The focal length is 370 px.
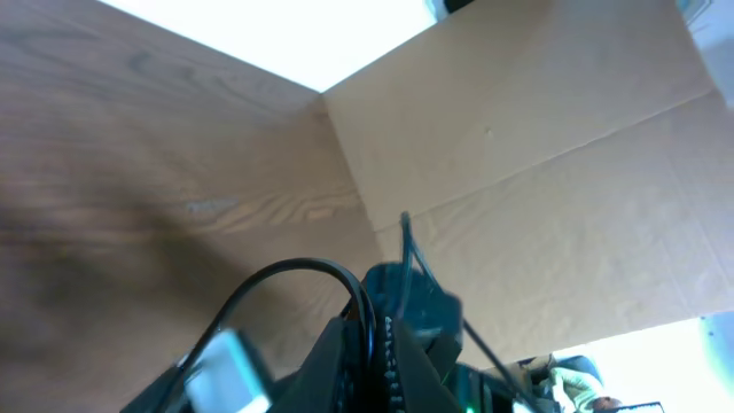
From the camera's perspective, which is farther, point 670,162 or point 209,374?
point 670,162

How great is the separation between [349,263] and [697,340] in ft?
10.605

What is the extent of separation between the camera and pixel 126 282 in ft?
1.299

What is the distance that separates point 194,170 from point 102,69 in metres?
0.163

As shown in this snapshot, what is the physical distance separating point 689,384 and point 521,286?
292.0 cm

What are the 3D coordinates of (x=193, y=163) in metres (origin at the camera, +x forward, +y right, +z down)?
(0.539, -0.257, -0.064)

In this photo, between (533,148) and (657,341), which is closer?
(533,148)

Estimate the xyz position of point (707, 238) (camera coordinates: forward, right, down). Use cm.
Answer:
(73.0, 66.8, 6.1)

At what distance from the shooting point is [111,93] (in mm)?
464

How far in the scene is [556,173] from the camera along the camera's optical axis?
0.823 meters

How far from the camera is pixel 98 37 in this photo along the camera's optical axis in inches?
18.82

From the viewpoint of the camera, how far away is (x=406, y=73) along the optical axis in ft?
3.067

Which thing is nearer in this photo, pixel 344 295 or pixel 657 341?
pixel 344 295

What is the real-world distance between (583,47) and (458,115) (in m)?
0.292

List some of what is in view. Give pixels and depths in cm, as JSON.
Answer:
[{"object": "cardboard wall", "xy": [551, 172], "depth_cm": 82.8}]

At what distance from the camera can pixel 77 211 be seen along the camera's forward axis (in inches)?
14.93

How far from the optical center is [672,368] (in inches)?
108.64

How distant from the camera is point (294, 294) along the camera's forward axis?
62.5cm
